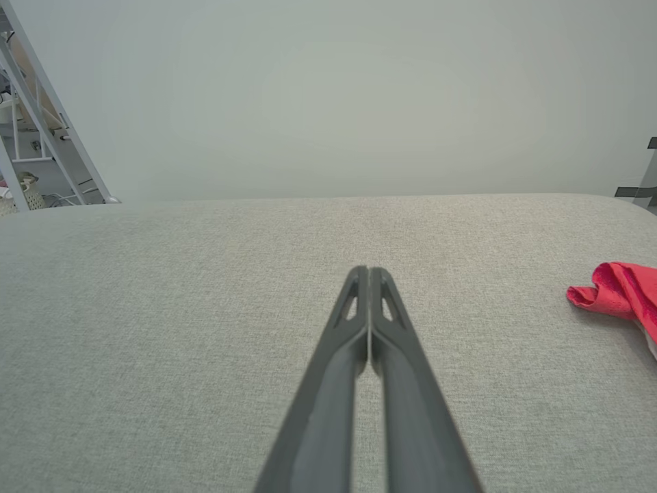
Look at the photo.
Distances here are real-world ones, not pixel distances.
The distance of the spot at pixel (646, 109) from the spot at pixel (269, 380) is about 67.7 cm.
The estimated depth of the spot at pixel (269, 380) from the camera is 25.4 cm.
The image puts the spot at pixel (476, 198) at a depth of 46.2 cm.
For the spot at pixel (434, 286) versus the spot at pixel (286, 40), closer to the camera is the spot at pixel (434, 286).
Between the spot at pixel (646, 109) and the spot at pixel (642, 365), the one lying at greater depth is the spot at pixel (646, 109).
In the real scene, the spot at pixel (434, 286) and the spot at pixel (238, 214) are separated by 29.0 cm, point to point.
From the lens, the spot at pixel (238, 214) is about 47.6 cm away.
